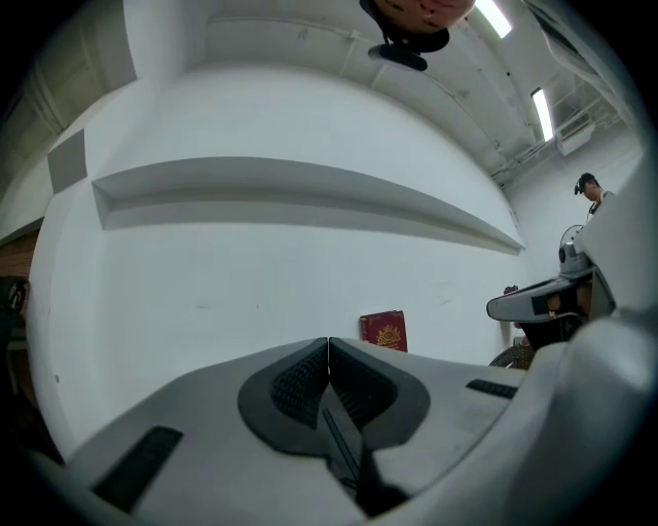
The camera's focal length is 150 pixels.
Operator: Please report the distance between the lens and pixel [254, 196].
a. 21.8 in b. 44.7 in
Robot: a
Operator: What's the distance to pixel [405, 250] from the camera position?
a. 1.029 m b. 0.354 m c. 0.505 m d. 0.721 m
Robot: d
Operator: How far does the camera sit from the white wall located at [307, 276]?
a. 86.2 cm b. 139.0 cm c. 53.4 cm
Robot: c
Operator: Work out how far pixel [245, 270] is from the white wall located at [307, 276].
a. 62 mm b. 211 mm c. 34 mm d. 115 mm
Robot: b
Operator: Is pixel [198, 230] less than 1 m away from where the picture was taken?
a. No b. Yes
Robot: b
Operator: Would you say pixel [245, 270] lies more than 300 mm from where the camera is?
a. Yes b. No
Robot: a
